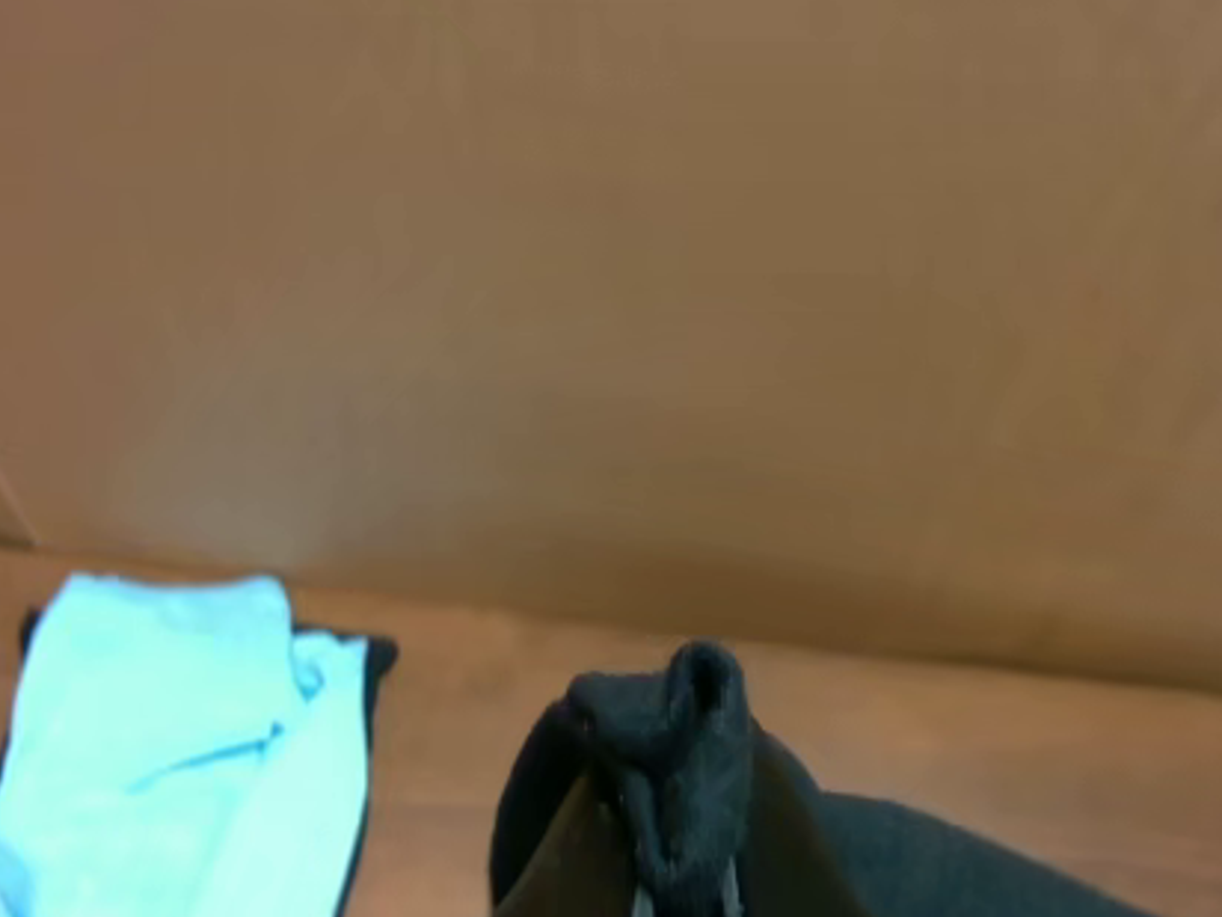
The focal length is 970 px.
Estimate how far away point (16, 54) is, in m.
0.452
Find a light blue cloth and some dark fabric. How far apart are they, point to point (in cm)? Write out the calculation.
Light blue cloth: at (164, 826), depth ≈ 58.9 cm
Dark fabric: at (725, 799), depth ≈ 7.3 cm
Difference in the image plane ≈ 39.8 cm
Depth difference = 58.9 - 7.3 = 51.6 cm
Straight-line distance = √(difference in the image plane² + depth difference²) = √(39.8² + 51.6²) = 65.2 cm
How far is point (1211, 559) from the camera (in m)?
0.712
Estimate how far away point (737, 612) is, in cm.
76.8
